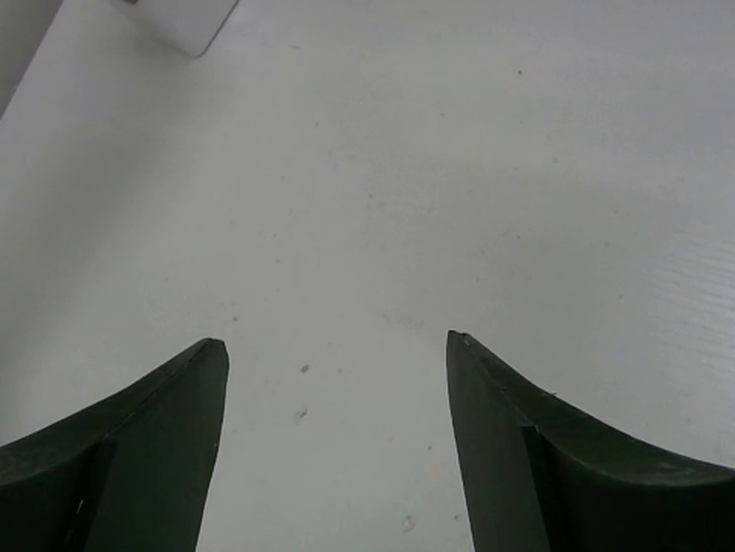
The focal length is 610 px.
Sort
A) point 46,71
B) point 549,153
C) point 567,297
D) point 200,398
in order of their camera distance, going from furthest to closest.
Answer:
point 46,71
point 549,153
point 567,297
point 200,398

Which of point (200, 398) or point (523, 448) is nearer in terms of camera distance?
point (523, 448)

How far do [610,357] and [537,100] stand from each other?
0.500ft

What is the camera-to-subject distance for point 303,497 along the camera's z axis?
0.34 metres

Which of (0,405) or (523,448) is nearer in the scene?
(523,448)

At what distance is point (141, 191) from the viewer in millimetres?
499

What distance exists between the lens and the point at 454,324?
329 mm

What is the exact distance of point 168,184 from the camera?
0.48 meters

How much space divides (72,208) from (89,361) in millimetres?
158

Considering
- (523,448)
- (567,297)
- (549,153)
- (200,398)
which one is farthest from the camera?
(549,153)

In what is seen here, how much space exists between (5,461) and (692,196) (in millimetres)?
301

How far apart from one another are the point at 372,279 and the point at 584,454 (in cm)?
29.0

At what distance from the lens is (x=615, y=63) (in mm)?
329

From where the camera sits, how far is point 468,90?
0.37 metres

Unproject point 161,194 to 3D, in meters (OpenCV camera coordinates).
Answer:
(-0.167, -0.066, 0.485)

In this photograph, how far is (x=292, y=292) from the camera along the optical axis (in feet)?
1.28

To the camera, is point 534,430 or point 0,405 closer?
point 534,430

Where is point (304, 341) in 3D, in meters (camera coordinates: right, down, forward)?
(-0.039, 0.041, 0.374)

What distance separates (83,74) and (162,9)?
19.2 cm

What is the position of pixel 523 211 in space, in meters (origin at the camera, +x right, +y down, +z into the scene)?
(0.085, -0.035, 0.330)

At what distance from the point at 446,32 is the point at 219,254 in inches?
8.56

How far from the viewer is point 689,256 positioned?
0.28 metres

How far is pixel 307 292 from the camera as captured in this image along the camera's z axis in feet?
1.26
